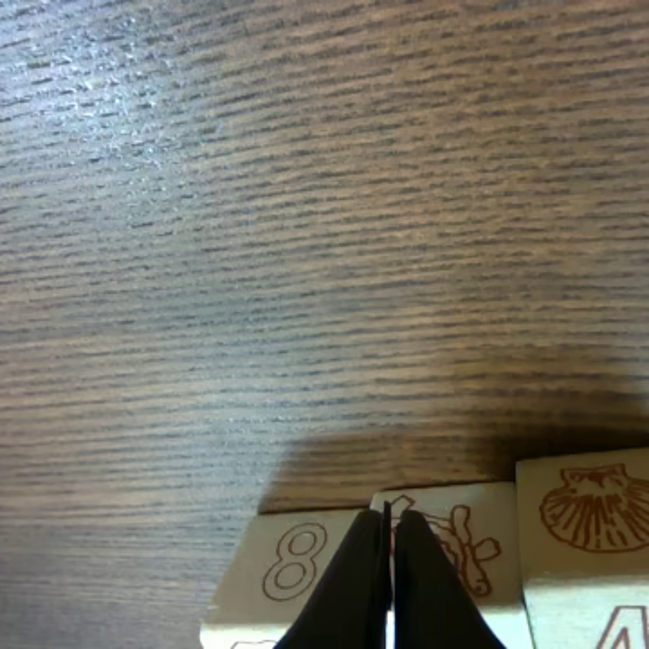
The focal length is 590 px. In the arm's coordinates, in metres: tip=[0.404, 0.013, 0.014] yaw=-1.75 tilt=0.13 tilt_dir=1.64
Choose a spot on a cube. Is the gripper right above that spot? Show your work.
Cube: at (626, 561)
Where the gripper would land: (406, 445)
Gap right in the image ≈ 0.036 m
Gap up in the image ≈ 0.003 m
Image right, in the arm's axes = (cos(yaw), sin(yaw)) = (cos(-1.75), sin(-1.75)) = (-0.178, -0.984)
Image up, in the arm's axes = (-sin(yaw), cos(yaw)) = (0.984, -0.178)
Move = gap right × image right + gap up × image up = 0.036 × (-0.178, -0.984) + 0.003 × (0.984, -0.178) = (-0.003, -0.036) m
Target = tip + move = (0.404, 0.013) + (-0.003, -0.036) = (0.401, -0.023) m
Distance to move = √((-0.003)² + (-0.036)²) = 0.036 m
Lined up (within 0.02 m)? 0.036 ≥ 0.02, so no
